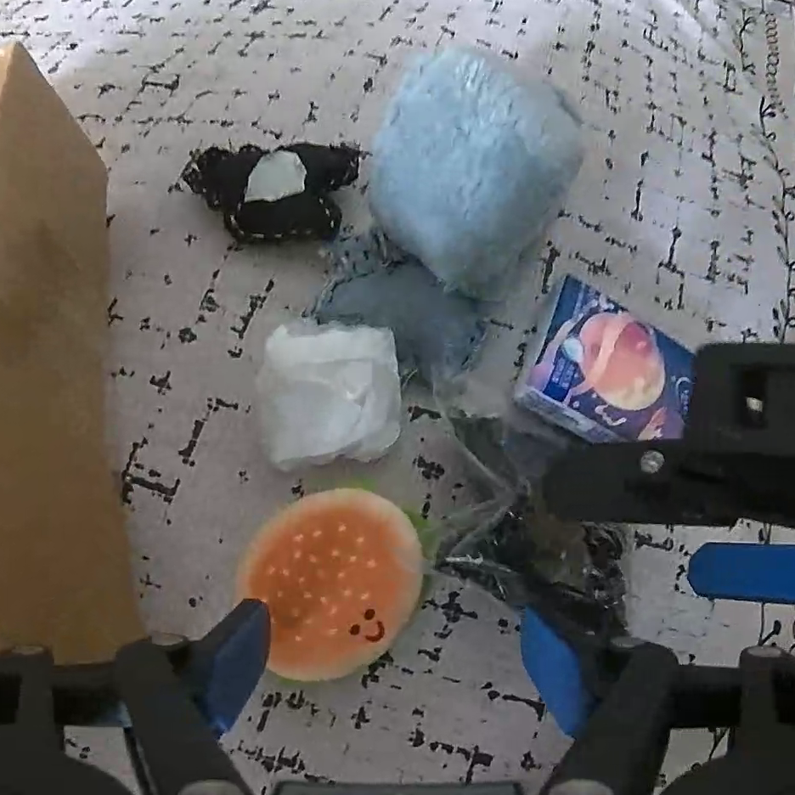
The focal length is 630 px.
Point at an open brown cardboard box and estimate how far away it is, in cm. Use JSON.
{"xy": [22, 371], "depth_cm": 13.7}
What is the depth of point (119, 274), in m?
0.22
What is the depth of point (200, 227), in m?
0.23
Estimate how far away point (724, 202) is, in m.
0.27
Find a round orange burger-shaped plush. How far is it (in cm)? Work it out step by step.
Location: (332, 583)
Opposite edges: (300, 498), (369, 666)
Size in pixels = √((369 - 300)² + (666 - 498)²) = 182 px
Physical size ≈ 4.8 cm
Depth = focal length · physical size / size in pixels = 630 · 4.8 / 182 = 16.6 cm
